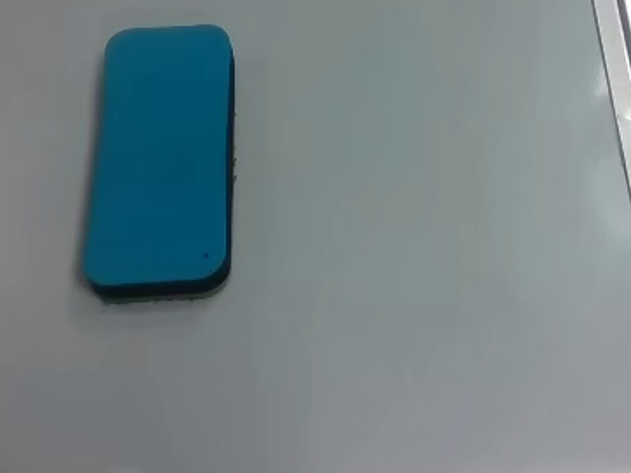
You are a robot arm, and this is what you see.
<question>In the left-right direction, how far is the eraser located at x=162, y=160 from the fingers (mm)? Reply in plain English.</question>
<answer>Laterally, the eraser located at x=162, y=160 lies away from the gripper tips by 72 mm to the left.</answer>
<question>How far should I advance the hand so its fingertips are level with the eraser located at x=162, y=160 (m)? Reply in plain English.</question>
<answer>The forward distance from the fingertips along the gripper's pointing direction to the eraser located at x=162, y=160 is 0.307 m.</answer>
